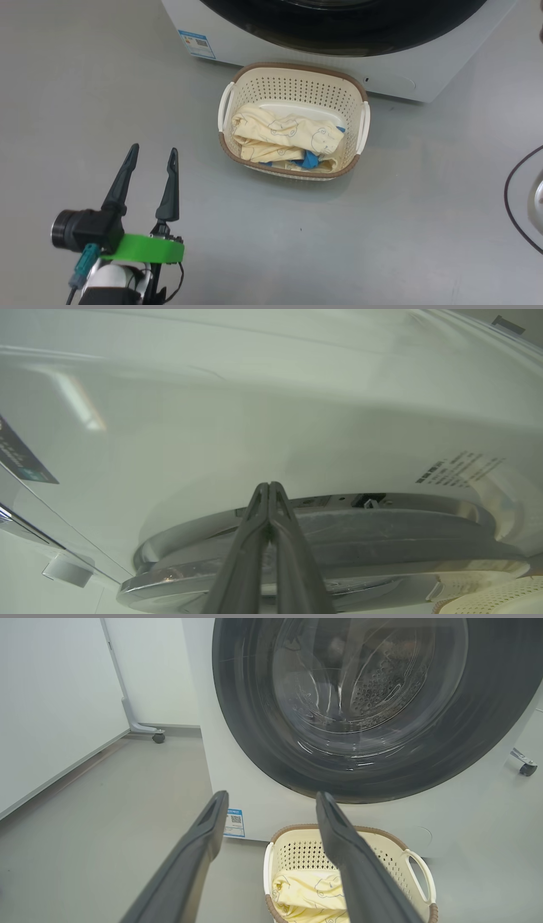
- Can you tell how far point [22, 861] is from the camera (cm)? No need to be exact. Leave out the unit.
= 60
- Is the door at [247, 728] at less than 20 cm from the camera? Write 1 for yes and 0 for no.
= 0
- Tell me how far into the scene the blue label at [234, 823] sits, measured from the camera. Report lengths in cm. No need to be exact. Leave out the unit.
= 60
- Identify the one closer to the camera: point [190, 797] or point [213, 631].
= point [213, 631]
